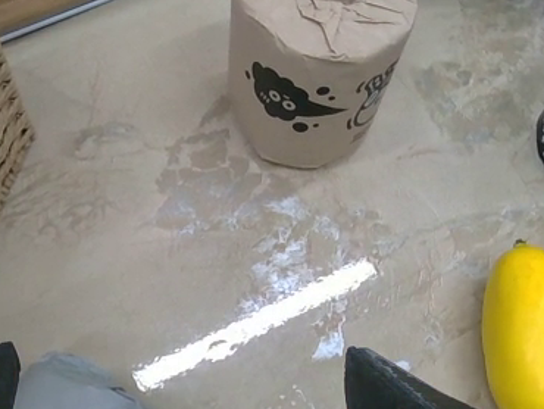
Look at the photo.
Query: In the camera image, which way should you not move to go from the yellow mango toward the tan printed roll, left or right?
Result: right
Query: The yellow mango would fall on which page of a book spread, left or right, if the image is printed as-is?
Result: right
